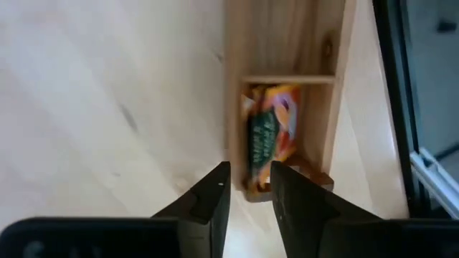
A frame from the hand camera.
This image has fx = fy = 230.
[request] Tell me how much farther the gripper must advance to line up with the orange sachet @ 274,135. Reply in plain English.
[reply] The orange sachet @ 274,135 is 5 centimeters ahead.
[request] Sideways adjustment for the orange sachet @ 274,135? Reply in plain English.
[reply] Close to 2 centimeters to the right.
